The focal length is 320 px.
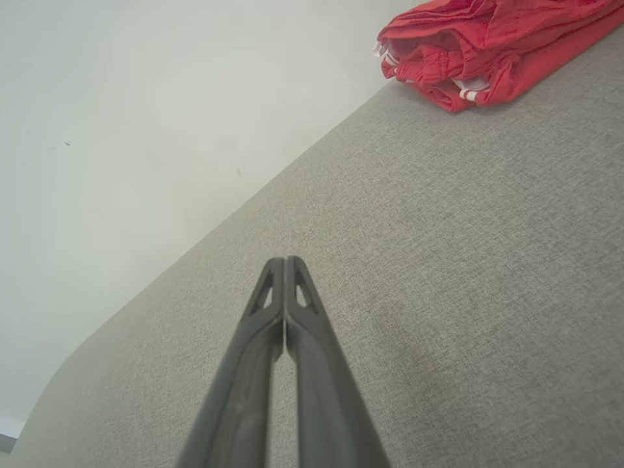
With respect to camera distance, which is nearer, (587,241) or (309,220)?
(587,241)

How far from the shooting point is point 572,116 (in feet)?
0.674

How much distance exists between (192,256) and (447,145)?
369 mm

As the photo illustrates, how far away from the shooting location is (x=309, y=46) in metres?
0.561

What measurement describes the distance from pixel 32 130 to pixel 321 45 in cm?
54.3

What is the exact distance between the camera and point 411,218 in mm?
230

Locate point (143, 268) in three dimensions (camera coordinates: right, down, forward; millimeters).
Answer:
(-399, 80, 732)

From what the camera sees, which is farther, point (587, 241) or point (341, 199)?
point (341, 199)

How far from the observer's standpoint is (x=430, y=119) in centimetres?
29.9

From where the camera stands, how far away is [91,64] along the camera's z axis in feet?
1.727

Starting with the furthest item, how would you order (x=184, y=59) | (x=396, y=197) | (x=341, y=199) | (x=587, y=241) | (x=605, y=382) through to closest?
(x=184, y=59) → (x=341, y=199) → (x=396, y=197) → (x=587, y=241) → (x=605, y=382)

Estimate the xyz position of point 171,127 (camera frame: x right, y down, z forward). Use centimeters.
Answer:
(-26.0, -19.7, 59.3)

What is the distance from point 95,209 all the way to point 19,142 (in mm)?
173

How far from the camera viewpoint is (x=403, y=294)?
0.639 feet

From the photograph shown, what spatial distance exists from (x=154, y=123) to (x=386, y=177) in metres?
0.493

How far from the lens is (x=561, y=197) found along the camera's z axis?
177 millimetres

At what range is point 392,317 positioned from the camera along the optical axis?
0.190 metres

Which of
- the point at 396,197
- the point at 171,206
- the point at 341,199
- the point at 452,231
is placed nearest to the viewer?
the point at 452,231

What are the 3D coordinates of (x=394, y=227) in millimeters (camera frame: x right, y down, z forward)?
(60, -5, 234)

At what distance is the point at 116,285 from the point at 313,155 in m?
0.615

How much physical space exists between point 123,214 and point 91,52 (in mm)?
297

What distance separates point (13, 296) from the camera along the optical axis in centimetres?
72.7

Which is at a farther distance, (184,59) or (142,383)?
(184,59)
